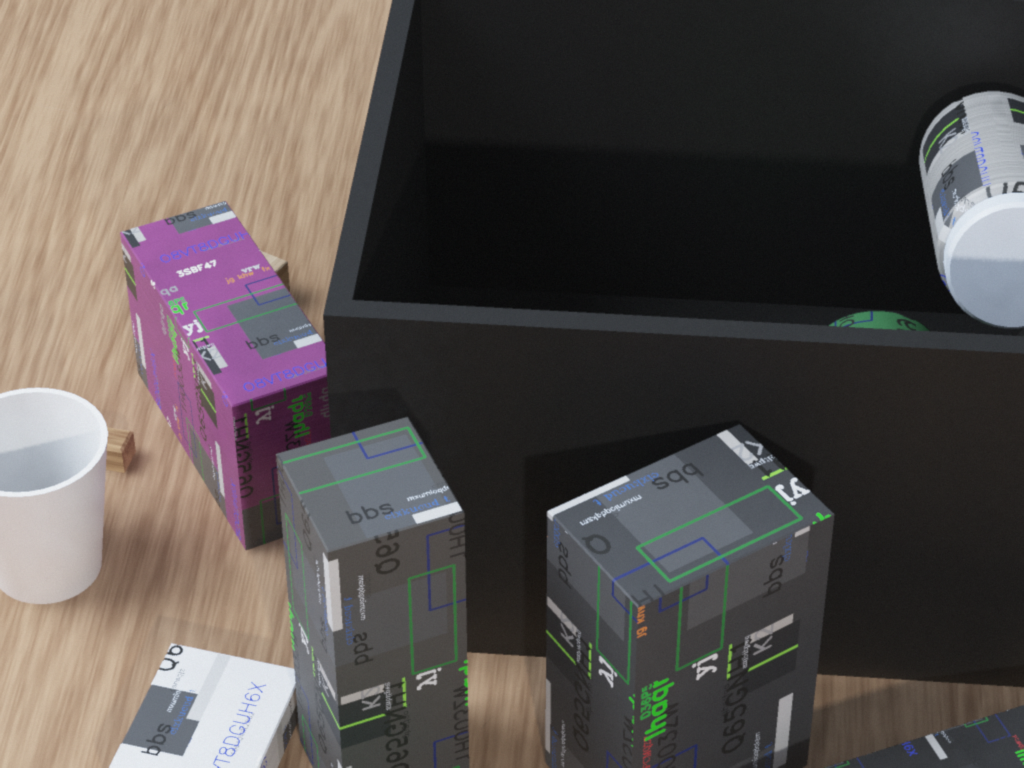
<question>Along the viewing direction, how far away is the block at (119,449)? Answer in a sentence.</question>
<answer>From the viewpoint of this photo, the block at (119,449) is 4.7 ft away.</answer>
<question>Distance, the cup at (59,516) to the block at (119,449)? Answer in a sentence.</question>
<answer>The estimated distance from the block at (119,449) to the cup at (59,516) is 0.4 ft.</answer>
<question>How far away does the spot at (866,325) sit from the point where this was shot? Answer in a sentence.</question>
<answer>The distance between the lens and the spot at (866,325) is 4.7 ft.</answer>
<question>In this picture, how far from the camera is the cup at (59,516)? Answer in a sentence.</question>
<answer>Judging by eye, the cup at (59,516) is 4.4 ft from the camera.</answer>
<question>What distance separates the box at (225,358) from the camera? Answer in a sentence.</question>
<answer>Relative to the camera, the box at (225,358) sits at a depth of 4.5 ft.</answer>
<question>If I'm looking through this camera, how far away is the spot at (741,661)? Answer in a sentence.</question>
<answer>In camera coordinates, the spot at (741,661) has a depth of 4.0 ft.</answer>
<question>Where along the depth axis is the spot at (237,397), counting from the camera? Answer in a sentence.</question>
<answer>From where the picture was taken, the spot at (237,397) is about 4.4 ft away.</answer>
<question>I want to know how far the spot at (287,563) is from the camera. Answer in a sentence.</question>
<answer>Along the camera's viewing axis, the spot at (287,563) is 4.0 ft out.</answer>
